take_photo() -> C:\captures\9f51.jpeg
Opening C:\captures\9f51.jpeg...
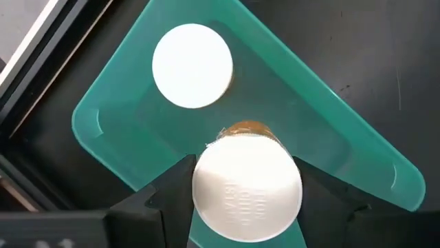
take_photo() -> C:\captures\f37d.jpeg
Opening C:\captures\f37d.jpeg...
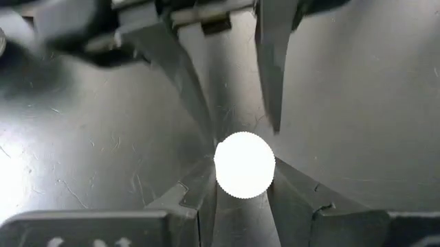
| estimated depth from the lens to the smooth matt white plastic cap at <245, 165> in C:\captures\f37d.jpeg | 3.7 inches |
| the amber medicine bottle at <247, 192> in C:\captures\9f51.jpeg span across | 1.7 inches |
